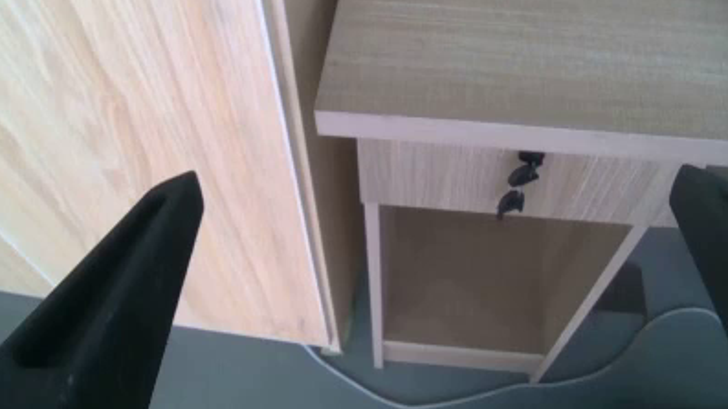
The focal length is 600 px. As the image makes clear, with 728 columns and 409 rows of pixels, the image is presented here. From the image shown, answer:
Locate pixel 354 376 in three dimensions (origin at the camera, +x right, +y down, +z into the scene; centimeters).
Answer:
(-1.7, 30.0, 105.1)

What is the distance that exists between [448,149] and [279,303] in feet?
1.487

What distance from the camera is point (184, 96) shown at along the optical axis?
52.6 cm

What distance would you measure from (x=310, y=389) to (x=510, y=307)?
1.205 ft

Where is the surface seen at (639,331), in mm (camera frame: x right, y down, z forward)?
(496, 229, 1083)

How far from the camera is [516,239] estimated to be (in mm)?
1052

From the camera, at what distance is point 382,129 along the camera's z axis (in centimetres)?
46.3

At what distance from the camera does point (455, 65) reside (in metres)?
0.482

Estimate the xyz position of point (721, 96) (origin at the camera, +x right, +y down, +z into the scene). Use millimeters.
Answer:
(274, -83, 461)

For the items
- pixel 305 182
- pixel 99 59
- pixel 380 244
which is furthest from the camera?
pixel 380 244

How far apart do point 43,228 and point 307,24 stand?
1.582 ft

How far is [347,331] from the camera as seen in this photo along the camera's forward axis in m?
1.052

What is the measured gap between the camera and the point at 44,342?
88 millimetres

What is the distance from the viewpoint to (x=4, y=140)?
2.049 ft

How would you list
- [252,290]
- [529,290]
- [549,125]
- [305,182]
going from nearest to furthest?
[549,125] < [305,182] < [252,290] < [529,290]

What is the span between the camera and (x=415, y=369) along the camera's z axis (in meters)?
1.054

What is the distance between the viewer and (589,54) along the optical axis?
48.7cm

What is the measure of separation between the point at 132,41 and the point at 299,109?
14.2cm

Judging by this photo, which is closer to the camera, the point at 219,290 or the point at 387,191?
the point at 387,191

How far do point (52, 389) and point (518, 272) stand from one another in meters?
0.987

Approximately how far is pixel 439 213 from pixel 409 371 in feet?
0.919

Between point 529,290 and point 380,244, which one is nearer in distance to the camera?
point 380,244

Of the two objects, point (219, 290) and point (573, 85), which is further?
point (219, 290)
